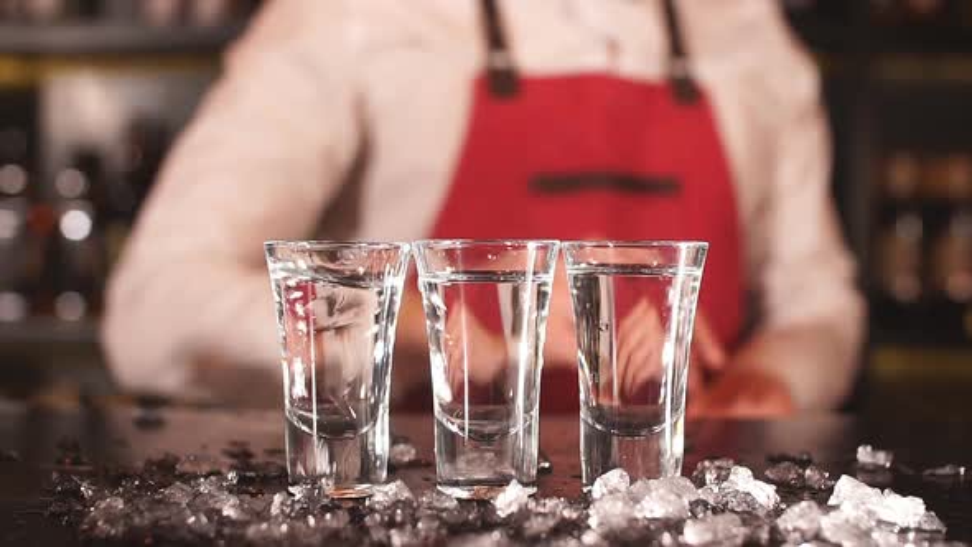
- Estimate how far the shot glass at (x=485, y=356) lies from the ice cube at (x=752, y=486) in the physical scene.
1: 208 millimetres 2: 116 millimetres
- 2
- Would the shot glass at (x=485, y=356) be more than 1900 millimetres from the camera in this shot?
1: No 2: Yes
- 1
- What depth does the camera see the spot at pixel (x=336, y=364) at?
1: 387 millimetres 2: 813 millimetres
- 2
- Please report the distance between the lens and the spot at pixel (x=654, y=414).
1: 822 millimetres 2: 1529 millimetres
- 1
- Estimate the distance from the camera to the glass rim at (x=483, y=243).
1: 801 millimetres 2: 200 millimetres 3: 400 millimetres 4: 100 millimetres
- 1
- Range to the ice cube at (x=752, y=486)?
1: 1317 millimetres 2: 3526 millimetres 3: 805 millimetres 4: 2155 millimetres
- 3
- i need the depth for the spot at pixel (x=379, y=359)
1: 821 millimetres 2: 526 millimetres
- 1
